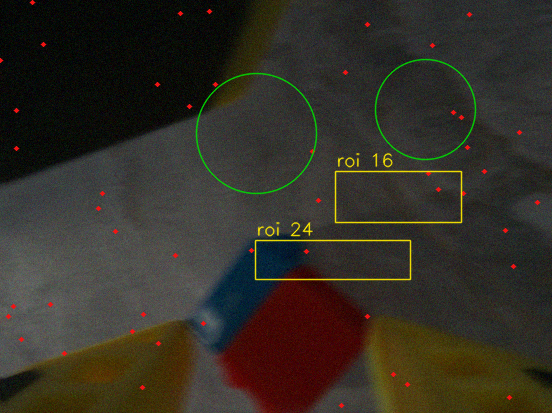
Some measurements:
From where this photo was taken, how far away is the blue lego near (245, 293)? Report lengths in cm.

10.8 cm or so.

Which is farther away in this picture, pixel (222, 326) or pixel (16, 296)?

Pixel (16, 296), it's more distant.

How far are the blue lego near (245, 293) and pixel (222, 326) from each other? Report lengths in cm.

My estimate is 1.4 cm.

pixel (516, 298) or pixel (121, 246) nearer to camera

Pixel (516, 298), it seems.

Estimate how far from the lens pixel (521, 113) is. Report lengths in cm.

Close to 12.0 cm.

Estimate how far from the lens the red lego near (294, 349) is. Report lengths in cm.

10.2 cm, roughly.

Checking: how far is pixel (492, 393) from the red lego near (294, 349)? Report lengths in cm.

They're about 5.6 cm apart.

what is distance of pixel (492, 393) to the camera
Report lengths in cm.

That's 5.8 cm.

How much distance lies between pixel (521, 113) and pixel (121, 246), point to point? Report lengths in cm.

About 17.5 cm.

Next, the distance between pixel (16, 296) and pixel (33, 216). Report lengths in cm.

Approximately 4.2 cm.

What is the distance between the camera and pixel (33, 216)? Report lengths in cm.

That's 17.5 cm.

